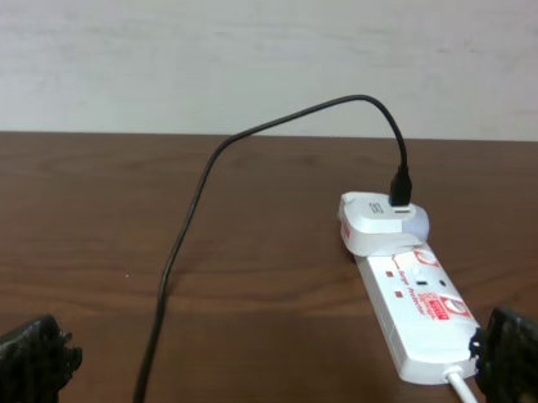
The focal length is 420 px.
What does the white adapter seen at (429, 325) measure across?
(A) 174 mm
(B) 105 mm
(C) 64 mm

C

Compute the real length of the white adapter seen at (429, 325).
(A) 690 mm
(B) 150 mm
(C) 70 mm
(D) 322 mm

B

